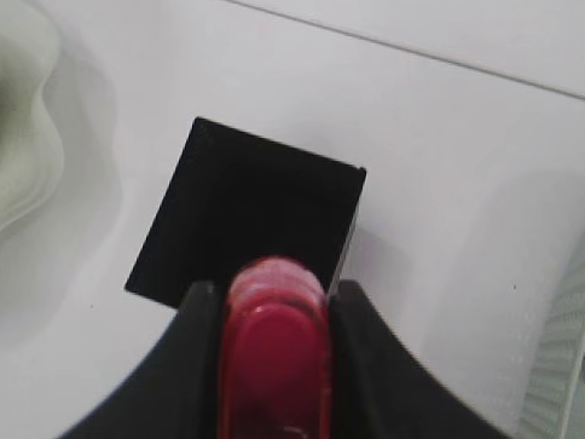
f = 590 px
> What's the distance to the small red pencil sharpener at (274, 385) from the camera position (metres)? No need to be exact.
0.10 m.
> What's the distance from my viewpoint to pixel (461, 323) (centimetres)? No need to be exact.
31 cm.
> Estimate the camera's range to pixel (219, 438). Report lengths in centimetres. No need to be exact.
10 cm.
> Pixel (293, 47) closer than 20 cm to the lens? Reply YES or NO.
NO.
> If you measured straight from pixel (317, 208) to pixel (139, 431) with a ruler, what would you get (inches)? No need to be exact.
6 in.
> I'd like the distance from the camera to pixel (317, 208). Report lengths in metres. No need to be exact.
0.22 m.
